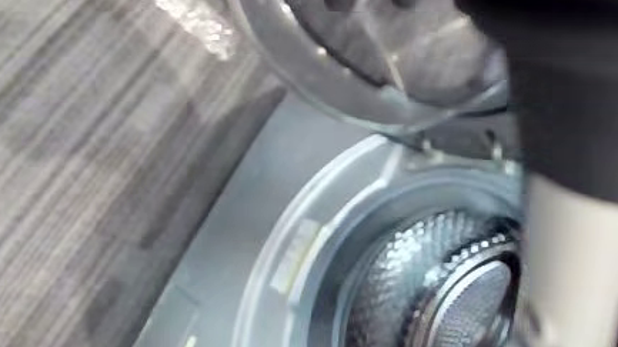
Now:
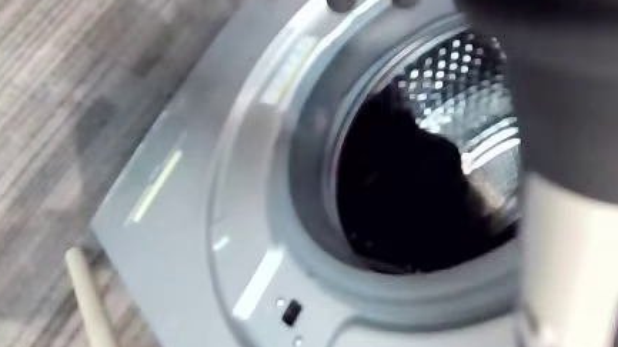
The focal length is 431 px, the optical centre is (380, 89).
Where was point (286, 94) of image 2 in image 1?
[292, 285]
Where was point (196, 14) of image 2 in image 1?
[196, 181]
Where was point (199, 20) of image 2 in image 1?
[200, 184]
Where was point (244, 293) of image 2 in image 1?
out of view
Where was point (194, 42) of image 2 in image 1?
[195, 206]
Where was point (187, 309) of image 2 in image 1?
out of view
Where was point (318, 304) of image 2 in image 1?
out of view
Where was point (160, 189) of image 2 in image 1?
out of view
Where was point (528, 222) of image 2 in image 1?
on the gripper
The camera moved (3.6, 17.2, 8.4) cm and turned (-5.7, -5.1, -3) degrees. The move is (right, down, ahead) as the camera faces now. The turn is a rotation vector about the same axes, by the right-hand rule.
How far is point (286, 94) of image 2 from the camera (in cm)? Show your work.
In image 1: (292, 285)
Lens distortion: small
Corrected for the turn = (292, 285) rotated by (5.7, 5.1, 3) degrees = (325, 229)
Disparity in y = 229 − 94 = 135 px
Pixels from centre = 229 − 89 = 140 px
Depth = (focal length × move down − pixels from centre × move ahead) ÷ disparity = (431 × 17.2 − 140 × 8.4) ÷ 135 = (7413.2 − 1176) ÷ 135 = 6237.2 ÷ 135 = 46.2 cm
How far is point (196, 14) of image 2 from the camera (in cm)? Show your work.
In image 1: (196, 181)
Lens distortion: small
Corrected for the turn = (196, 181) rotated by (5.7, 5.1, 3) degrees = (239, 126)
Disparity in y = 126 − 14 = 112 px
Pixels from centre = 126 − 89 = 37 px
Depth = (focal length × move down − pixels from centre × move ahead) ÷ disparity = (431 × 17.2 − 37 × 8.4) ÷ 112 = (7413.2 − 310.8) ÷ 112 = 7102.4 ÷ 112 = 63.4 cm
